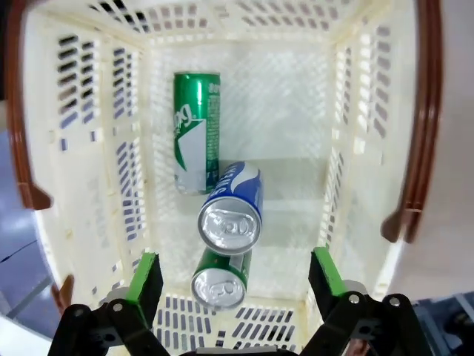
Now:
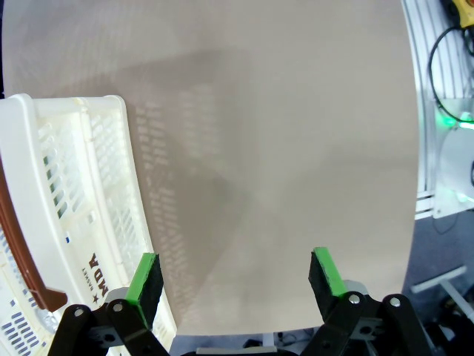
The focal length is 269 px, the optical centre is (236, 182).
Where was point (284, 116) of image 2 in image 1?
[460, 102]
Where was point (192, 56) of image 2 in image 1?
hidden
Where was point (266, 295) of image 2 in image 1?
[409, 262]
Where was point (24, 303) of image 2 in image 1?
[125, 269]
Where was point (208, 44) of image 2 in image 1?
hidden
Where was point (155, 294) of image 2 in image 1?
on the gripper
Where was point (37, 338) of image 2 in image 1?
hidden
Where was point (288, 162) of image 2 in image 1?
[457, 140]
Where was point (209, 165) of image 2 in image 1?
hidden
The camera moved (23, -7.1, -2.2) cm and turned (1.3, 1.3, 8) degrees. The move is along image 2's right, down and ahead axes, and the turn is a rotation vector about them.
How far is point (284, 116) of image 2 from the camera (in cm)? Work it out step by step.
Match in image 1: (460, 102)
Lens distortion: too large to triangulate
Estimated depth ≈ 29.5 cm
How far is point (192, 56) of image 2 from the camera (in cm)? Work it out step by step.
Match in image 1: hidden, so can't triangulate
Estimated depth ≈ 28.1 cm
